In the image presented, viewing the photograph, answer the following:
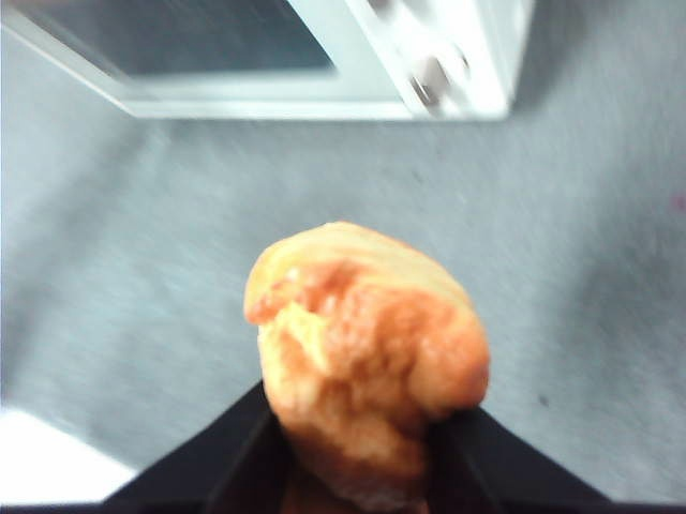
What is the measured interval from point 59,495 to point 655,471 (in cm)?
43.1

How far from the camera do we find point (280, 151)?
408mm

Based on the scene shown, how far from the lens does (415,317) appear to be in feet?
0.264

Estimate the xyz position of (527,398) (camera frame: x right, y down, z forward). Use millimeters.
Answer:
(99, 80, 272)

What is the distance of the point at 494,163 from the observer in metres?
0.321

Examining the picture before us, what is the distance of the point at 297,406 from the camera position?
80mm

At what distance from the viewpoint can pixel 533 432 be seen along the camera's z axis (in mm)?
266

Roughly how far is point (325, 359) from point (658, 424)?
23.7 centimetres

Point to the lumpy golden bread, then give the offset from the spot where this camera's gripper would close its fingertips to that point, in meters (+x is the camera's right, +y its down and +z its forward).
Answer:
(364,360), offset (0.001, -0.013, -0.045)

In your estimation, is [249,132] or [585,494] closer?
[585,494]

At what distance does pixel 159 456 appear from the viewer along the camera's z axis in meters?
0.367

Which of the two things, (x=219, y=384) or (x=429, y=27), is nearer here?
(x=429, y=27)

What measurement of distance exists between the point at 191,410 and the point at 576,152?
12.77 inches

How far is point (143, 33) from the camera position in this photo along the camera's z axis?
1.169 ft

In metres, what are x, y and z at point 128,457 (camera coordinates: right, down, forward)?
(-0.174, 0.158, 0.379)

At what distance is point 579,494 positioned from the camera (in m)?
0.067

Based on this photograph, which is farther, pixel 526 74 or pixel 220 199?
pixel 220 199

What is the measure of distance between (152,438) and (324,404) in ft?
1.155
